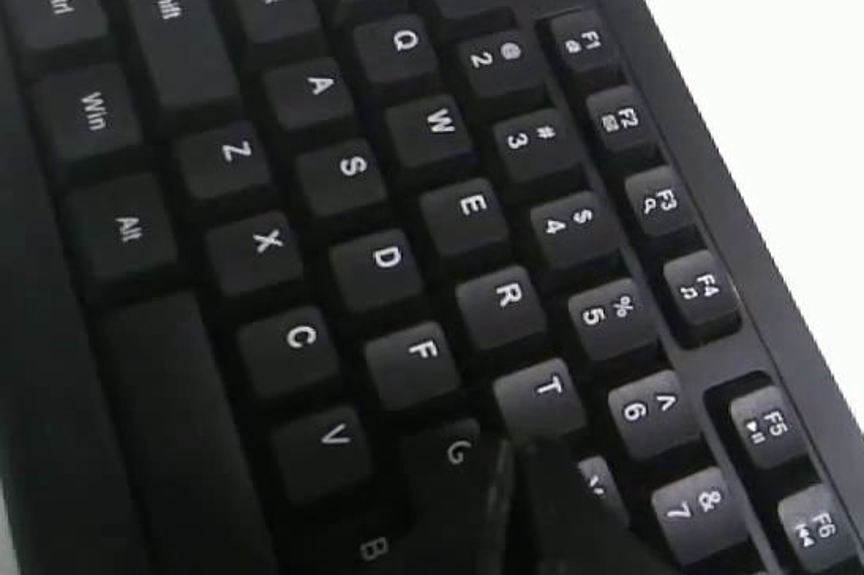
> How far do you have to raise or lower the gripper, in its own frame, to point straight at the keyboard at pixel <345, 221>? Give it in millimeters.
39 mm up
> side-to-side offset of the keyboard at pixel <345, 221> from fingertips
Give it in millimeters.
31 mm left
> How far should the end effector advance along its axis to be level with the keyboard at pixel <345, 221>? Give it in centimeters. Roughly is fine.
around 4 cm
